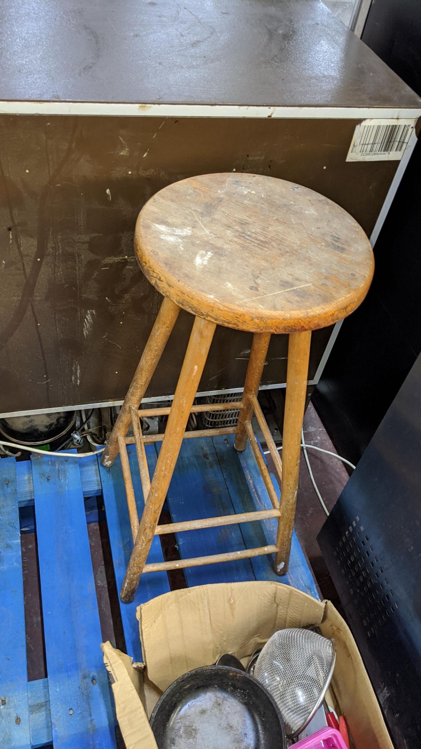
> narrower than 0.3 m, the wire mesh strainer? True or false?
true
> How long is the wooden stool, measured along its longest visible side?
roughly 0.69 m
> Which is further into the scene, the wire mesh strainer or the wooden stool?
the wire mesh strainer
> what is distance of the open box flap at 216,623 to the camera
roughly 1.60 m
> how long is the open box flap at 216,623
roughly 0.34 m
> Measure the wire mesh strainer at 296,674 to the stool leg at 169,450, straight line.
roughly 0.46 m
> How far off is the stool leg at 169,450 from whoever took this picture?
roughly 1.46 m
